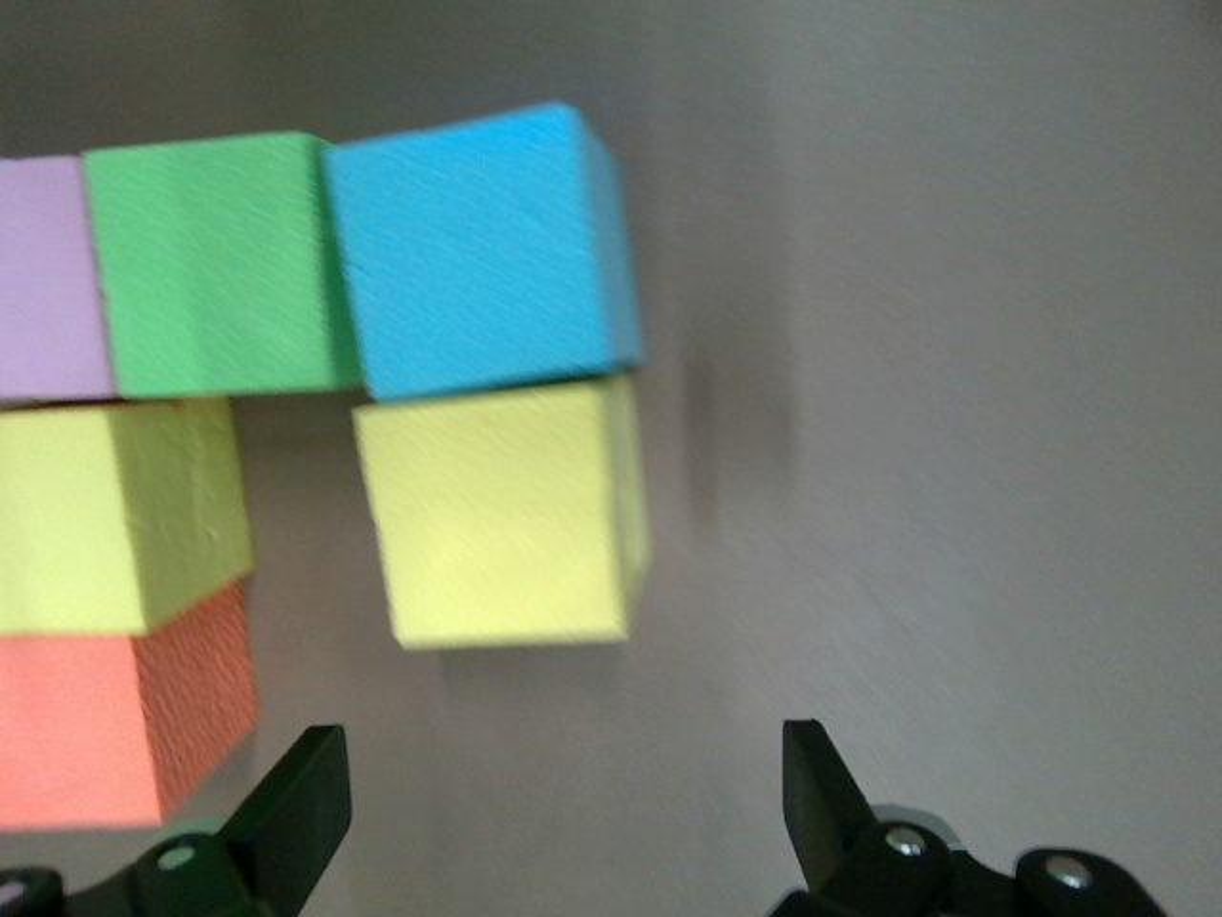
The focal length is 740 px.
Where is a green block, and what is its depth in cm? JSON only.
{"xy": [218, 258], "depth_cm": 17.5}
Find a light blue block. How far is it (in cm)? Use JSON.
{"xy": [482, 230], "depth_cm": 16.5}
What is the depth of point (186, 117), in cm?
23.3
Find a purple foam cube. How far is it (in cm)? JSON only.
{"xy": [52, 325], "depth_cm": 18.3}
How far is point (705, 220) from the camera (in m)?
0.218
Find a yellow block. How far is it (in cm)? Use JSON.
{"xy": [506, 495], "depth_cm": 17.2}
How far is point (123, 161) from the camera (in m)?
0.173
